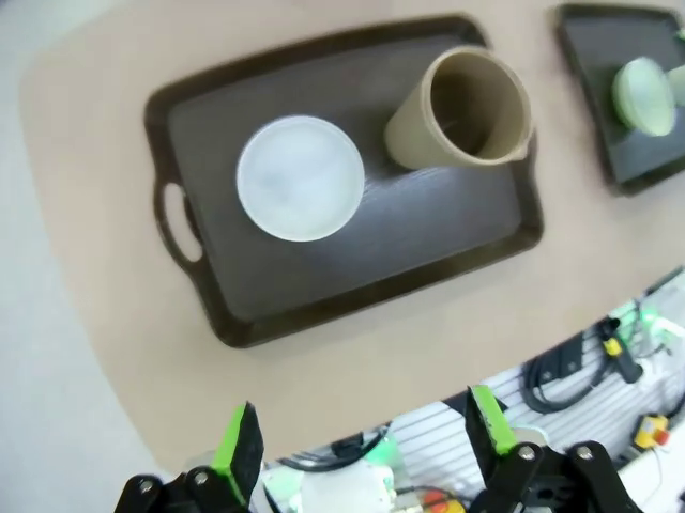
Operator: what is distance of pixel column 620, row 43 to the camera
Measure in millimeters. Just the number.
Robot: 428
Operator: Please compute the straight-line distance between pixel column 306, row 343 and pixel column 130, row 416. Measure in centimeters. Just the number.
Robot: 23.1
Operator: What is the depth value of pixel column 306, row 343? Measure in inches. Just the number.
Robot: 16.7
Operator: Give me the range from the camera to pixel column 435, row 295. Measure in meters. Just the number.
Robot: 0.455
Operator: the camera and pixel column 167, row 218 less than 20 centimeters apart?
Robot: No
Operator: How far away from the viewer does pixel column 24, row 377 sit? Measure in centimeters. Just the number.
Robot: 35.0
